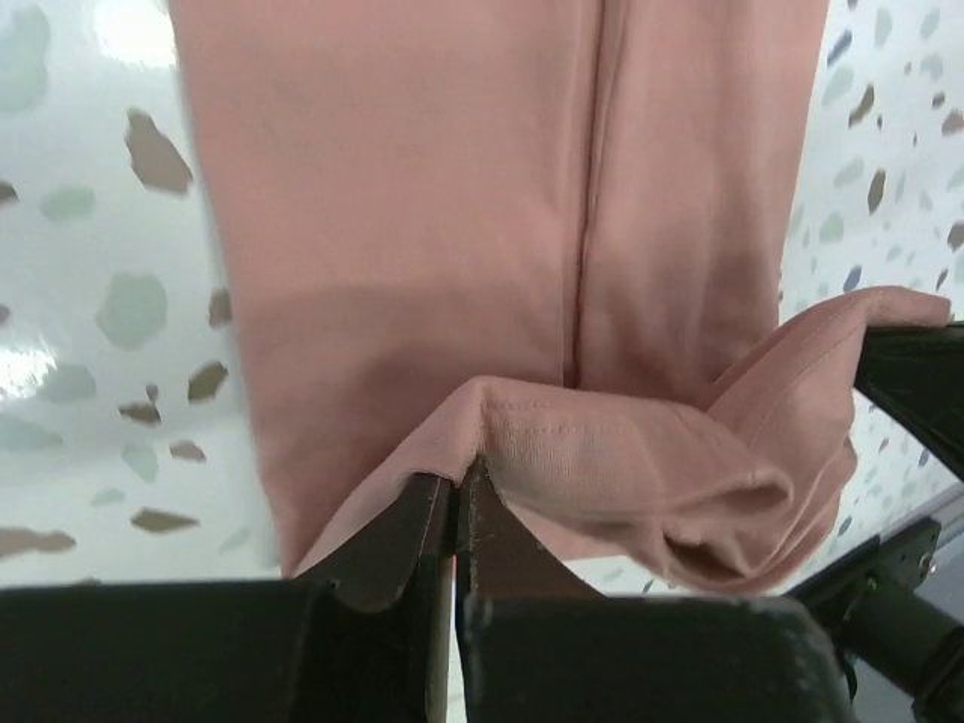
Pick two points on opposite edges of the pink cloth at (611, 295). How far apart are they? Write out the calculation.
Actual size ≈ 19.6 cm
Opposite edges: (232, 295), (927, 295)
Apparent size = 927 - 232 = 695 px
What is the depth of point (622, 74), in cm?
19.5
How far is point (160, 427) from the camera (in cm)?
16.9
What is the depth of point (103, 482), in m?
0.167
